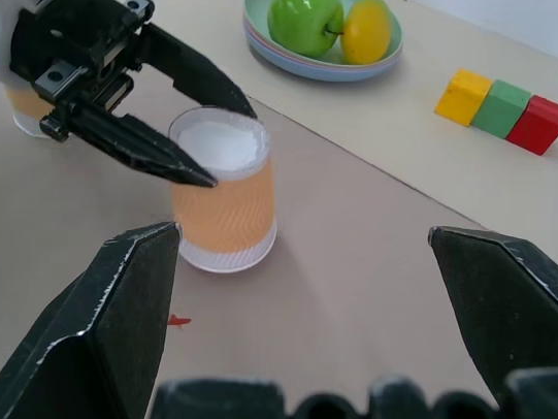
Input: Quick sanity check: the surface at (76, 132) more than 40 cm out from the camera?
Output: No.
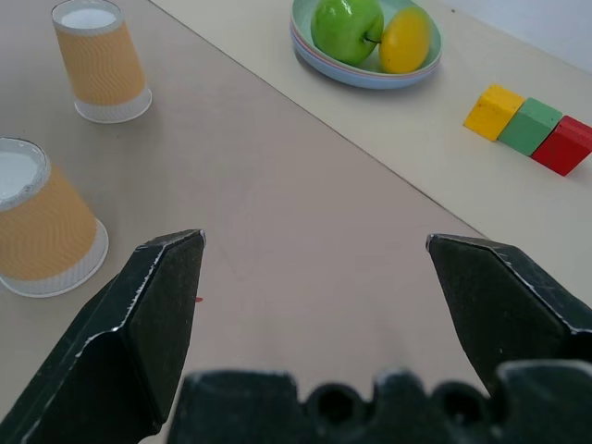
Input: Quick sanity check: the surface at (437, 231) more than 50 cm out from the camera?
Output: No.
